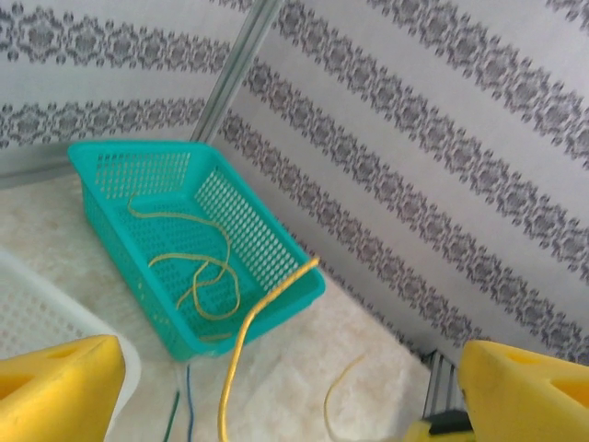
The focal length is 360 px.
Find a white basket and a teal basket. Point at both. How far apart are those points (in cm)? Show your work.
White basket: pixel (41, 318), depth ≈ 33.7 cm
Teal basket: pixel (187, 179), depth ≈ 67.1 cm
Gap across the image ≈ 17.8 cm
Depth gap = 67.1 − 33.7 = 33.4 cm
Total distance = √(gap across the image² + depth gap²) = √(17.8² + 33.4²) = 37.8 cm
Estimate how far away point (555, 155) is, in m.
0.578
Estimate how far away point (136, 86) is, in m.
0.622
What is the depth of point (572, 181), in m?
0.578
